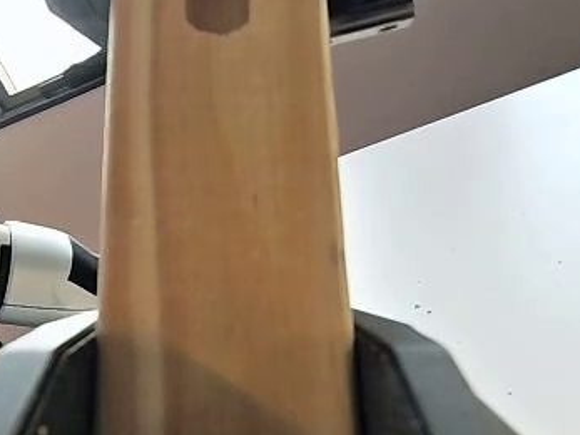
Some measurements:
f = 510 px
Tell me how far into the scene the surface at column 268, row 111 sits, measured from the camera.
95 millimetres
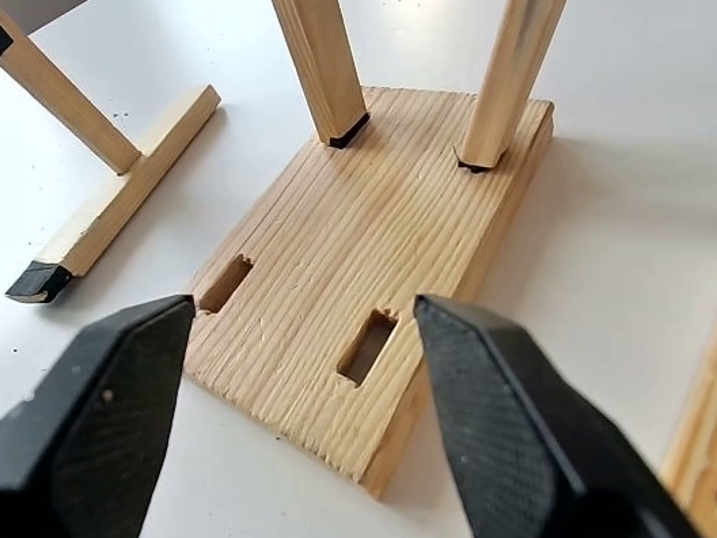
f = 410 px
Tell me how far into the scene the surface at column 228, row 177 sits, measured from the camera.
303 millimetres
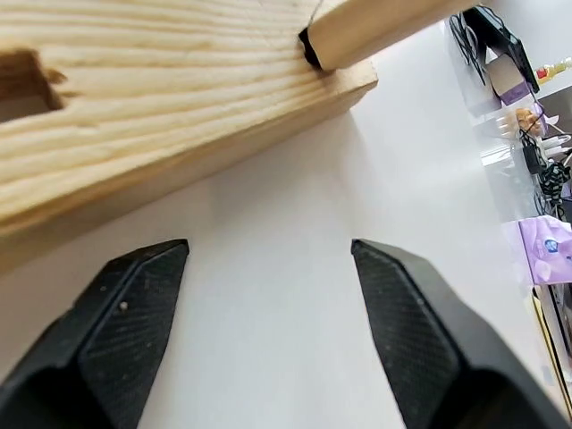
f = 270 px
Tell me how far into the scene the surface at column 72, row 60 sits, measured from the camera.
62 millimetres
